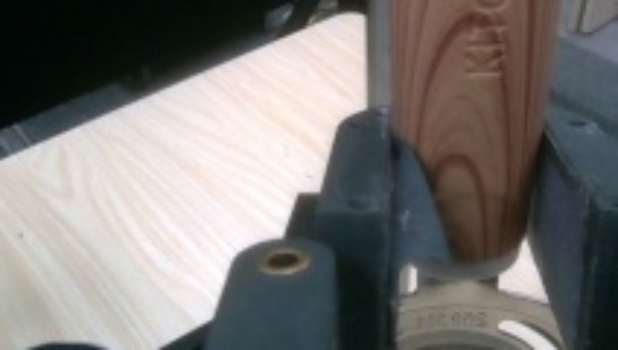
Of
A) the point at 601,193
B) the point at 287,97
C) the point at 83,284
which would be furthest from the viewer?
the point at 287,97

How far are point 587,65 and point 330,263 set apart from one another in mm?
1806

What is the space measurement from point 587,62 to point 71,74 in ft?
4.29

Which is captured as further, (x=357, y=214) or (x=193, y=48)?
(x=193, y=48)

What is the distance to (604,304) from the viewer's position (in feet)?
0.24

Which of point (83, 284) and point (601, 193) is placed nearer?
point (601, 193)

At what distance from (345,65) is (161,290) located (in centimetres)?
28.0

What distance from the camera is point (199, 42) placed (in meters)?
1.40

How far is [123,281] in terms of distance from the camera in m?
0.46

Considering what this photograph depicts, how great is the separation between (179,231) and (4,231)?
0.414ft

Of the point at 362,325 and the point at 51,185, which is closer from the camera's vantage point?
the point at 362,325

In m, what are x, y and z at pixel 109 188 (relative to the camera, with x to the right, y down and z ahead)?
(-0.152, 0.009, 0.525)

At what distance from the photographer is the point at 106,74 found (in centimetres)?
131.3

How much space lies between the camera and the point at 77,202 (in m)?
0.52

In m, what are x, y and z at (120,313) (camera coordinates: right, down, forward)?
(-0.119, 0.089, 0.445)

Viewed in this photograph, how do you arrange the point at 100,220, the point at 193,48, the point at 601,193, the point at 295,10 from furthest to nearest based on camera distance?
the point at 295,10
the point at 193,48
the point at 100,220
the point at 601,193

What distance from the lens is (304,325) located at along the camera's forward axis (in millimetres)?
62

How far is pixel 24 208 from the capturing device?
0.52 metres

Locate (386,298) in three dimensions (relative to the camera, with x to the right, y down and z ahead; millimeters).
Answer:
(10, 15, 79)

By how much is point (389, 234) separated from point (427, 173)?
17 millimetres

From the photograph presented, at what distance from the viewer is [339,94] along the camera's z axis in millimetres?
588

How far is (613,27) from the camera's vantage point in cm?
178.7

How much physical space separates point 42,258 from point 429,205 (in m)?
0.44
